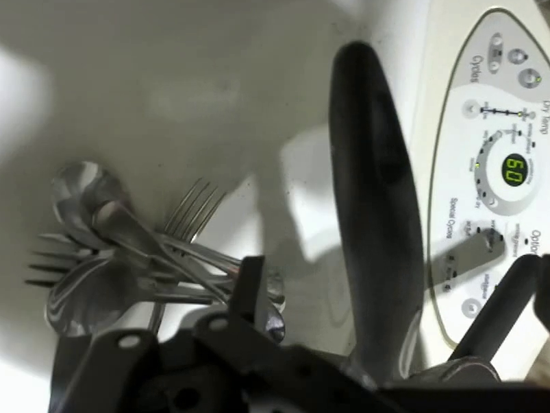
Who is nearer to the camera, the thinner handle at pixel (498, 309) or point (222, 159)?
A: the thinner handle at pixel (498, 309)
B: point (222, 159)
B
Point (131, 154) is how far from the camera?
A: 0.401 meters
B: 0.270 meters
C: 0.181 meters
B
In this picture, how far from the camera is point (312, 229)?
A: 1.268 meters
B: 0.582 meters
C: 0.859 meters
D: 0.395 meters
D
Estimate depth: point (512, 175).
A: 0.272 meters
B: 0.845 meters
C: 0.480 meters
C
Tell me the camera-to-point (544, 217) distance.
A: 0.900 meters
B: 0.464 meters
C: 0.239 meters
B
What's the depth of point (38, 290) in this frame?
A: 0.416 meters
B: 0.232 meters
B
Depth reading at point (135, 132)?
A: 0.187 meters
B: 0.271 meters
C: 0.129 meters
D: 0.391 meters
B
